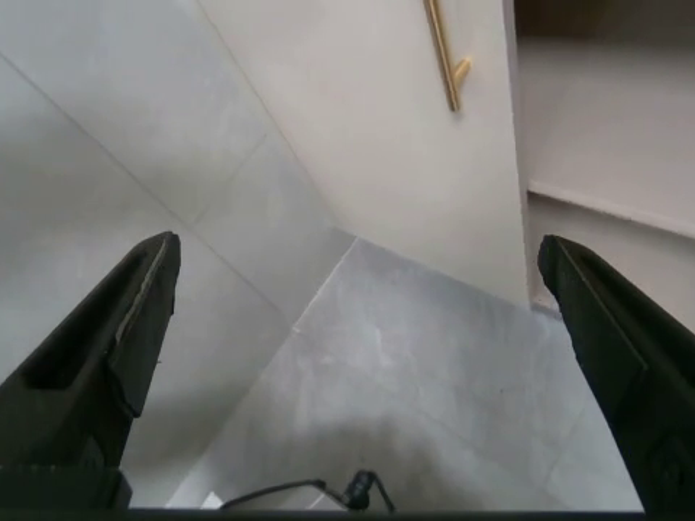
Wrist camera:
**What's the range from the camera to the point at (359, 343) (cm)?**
96.3 centimeters.

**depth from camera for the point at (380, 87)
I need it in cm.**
51.1 centimeters.

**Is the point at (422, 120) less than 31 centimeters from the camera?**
No.

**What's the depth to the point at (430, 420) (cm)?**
84.9 centimeters.

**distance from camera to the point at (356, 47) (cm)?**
47.4 centimeters.

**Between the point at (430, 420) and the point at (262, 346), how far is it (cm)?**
36.8 centimeters.

